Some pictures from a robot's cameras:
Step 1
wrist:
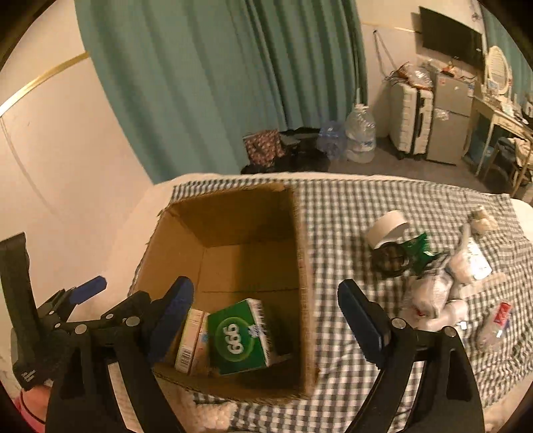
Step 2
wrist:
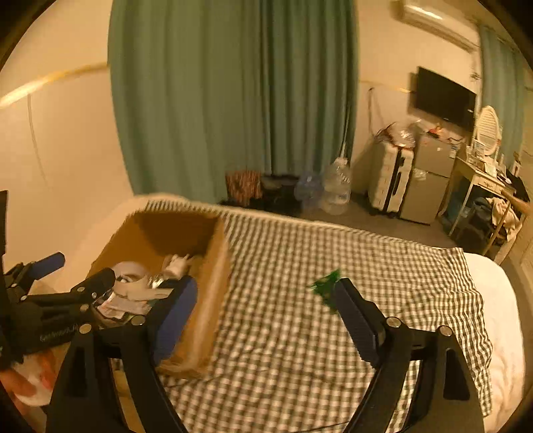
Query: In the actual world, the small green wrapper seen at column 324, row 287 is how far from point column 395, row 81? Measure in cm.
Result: About 182.7 centimeters
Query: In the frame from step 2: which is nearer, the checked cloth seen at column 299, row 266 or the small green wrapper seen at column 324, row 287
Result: The small green wrapper
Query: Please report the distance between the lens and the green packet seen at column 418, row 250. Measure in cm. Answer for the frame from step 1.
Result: About 27.2 centimeters
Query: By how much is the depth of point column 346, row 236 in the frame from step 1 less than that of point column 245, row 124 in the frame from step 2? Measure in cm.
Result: 119.7 centimeters
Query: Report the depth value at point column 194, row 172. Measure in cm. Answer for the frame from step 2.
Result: About 106.0 centimeters
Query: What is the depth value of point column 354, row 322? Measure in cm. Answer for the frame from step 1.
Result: About 8.5 centimeters
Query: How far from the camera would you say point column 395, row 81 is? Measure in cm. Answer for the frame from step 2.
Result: About 116.9 centimeters
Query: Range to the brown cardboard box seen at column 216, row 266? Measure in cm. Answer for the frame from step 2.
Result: About 31.3 centimeters
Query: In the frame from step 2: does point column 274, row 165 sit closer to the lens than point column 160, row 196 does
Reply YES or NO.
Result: NO
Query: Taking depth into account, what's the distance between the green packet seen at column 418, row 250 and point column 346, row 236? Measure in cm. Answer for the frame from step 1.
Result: About 13.8 centimeters
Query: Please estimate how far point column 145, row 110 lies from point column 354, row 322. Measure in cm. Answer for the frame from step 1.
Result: About 79.8 centimeters
